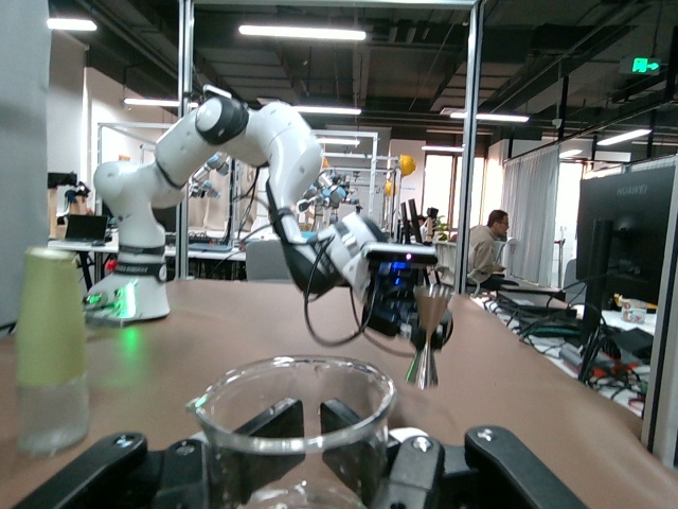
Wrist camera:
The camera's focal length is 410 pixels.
Q: Where in the image can you see a tumbler? If it isn't there, say n/a.
A: x=244, y=425
Q: Give the pixel coordinates of any cup. If it isn't there, say n/a.
A: x=429, y=328
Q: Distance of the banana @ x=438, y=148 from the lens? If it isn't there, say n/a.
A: n/a
